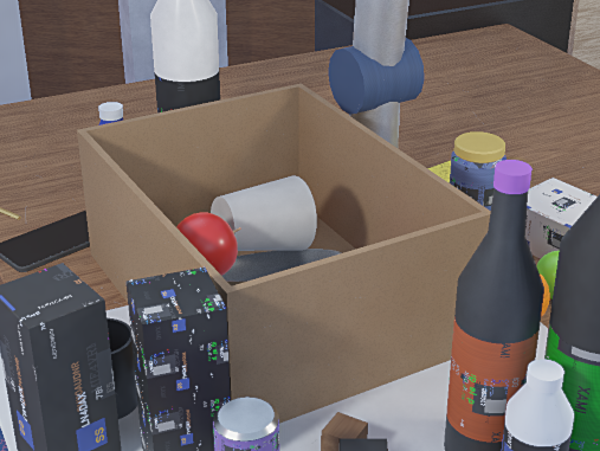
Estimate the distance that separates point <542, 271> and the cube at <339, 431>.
0.36 meters.

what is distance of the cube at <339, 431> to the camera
1.00 meters.

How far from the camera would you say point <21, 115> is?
1.72 meters.

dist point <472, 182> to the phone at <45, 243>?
0.54 meters.

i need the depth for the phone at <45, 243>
1.35 meters.

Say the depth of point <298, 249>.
1.23 meters.

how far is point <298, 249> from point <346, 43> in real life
0.89 meters.

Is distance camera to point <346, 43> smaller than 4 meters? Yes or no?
Yes.

